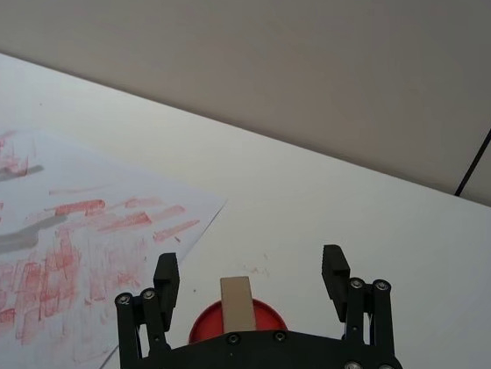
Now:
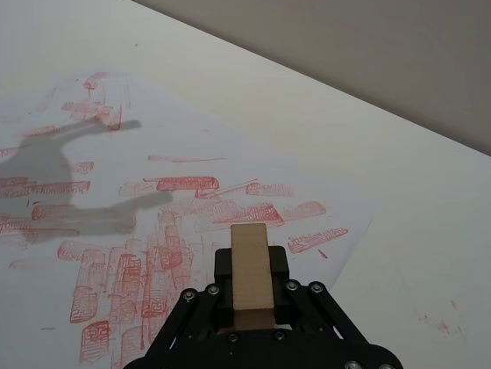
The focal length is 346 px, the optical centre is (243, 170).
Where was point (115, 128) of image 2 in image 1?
[22, 174]
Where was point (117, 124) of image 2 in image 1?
[23, 170]
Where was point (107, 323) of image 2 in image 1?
[13, 310]
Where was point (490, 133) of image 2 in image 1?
[317, 135]
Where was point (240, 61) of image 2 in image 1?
[131, 106]
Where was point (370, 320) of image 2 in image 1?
[206, 276]
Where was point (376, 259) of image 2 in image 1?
[217, 237]
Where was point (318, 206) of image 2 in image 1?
[179, 207]
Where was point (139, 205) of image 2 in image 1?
[41, 228]
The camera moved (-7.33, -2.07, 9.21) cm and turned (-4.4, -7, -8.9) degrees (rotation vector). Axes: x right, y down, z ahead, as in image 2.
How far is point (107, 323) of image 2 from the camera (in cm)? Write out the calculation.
Match in image 1: (13, 310)
Lens distortion: small
Corrected for the turn = (13, 310) rotated by (4.4, 7, 8.9) degrees = (59, 241)
Shift in y = 241 - 323 = -82 px
Pixels from centre = 241 - 170 = 71 px
Depth = (focal length * move down - pixels from centre * move ahead) / shift = (346 * (-2.07) - 71 * 9.21) / (-82) = (-716.22 - 653.91) / (-82) = -1370.13 / (-82) = 16.7 cm
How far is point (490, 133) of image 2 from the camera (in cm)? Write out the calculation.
Match in image 1: (317, 135)
Lens distortion: small
Corrected for the turn = (317, 135) rotated by (4.4, 7, 8.9) degrees = (370, 122)
Shift in x = 370 - 490 = -120 px
Pixels from centre = 370 - 243 = 127 px
Depth = (focal length * move right - pixels from centre * move ahead) / shift = (346 * (-7.33) - 127 * 9.21) / (-120) = (-2536.18 - 1169.67) / (-120) = -3705.85 / (-120) = 30.9 cm
